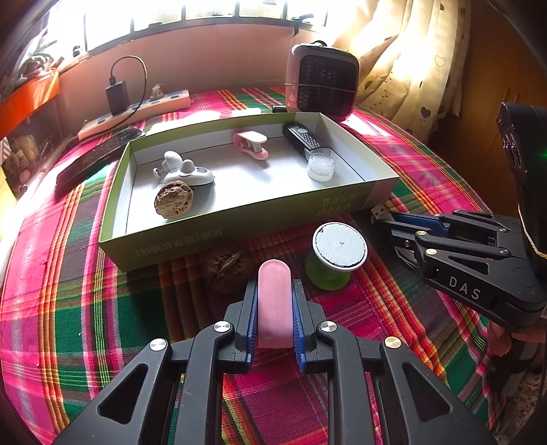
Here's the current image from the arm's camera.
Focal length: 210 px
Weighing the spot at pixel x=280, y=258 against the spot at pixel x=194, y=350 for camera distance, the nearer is the spot at pixel x=194, y=350.
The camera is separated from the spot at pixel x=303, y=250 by 151 millimeters.
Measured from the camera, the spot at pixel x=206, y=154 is 219 millimeters away.
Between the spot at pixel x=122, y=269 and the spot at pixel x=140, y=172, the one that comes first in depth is the spot at pixel x=122, y=269.
